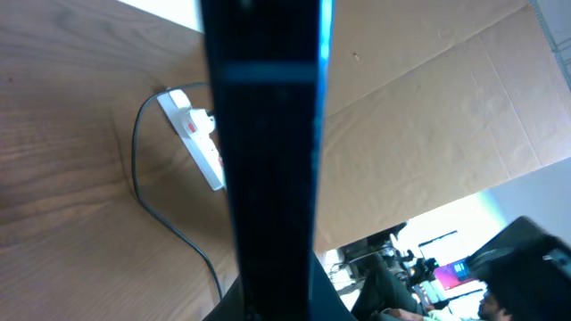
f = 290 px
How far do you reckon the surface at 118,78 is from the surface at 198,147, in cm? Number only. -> 16.9
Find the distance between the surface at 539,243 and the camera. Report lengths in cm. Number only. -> 22.8
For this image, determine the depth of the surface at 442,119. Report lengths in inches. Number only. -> 32.2
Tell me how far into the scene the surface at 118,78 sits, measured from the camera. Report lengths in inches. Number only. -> 18.2
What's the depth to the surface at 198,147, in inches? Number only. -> 20.9
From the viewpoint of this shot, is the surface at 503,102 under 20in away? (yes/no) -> no
